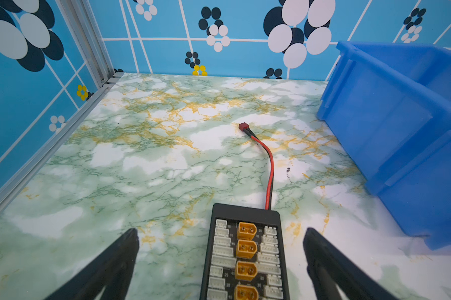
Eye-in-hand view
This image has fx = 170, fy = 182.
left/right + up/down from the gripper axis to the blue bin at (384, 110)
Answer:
7.7 in to the right, then 1.2 in up.
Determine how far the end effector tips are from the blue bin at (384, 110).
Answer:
9.2 in.
